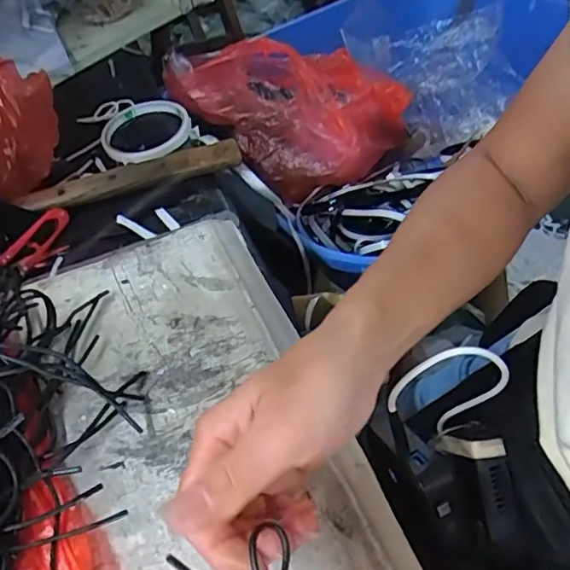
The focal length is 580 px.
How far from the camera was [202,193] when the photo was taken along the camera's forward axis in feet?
1.641

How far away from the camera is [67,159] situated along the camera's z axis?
1.810 feet

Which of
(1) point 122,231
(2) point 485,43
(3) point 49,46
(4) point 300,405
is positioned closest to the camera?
(4) point 300,405

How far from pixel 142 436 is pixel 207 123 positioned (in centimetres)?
50.0

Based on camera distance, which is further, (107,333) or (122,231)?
(122,231)

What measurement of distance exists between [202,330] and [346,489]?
136 millimetres

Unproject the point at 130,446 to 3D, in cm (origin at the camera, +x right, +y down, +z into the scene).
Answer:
(-8.7, 9.2, 32.7)

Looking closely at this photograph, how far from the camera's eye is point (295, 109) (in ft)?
2.295

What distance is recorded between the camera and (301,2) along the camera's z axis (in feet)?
6.970

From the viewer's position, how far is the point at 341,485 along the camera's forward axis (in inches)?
11.82

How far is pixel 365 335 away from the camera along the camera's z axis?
263mm

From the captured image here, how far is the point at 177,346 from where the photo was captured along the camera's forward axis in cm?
36.7

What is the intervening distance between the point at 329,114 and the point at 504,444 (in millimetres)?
462

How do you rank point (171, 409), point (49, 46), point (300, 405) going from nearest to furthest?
point (300, 405)
point (171, 409)
point (49, 46)

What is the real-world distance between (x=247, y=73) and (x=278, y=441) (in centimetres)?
62.3

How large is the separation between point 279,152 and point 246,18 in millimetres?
1630

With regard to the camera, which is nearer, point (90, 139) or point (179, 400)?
point (179, 400)

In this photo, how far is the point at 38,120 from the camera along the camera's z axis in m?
0.467

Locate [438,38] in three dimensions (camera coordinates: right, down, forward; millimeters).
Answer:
(203, -326, 766)

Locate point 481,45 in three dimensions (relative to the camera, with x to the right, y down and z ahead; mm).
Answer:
(256, -311, 752)

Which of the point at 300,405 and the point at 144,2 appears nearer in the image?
the point at 300,405

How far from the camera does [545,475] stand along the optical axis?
325 millimetres

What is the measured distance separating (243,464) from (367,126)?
63.1 centimetres
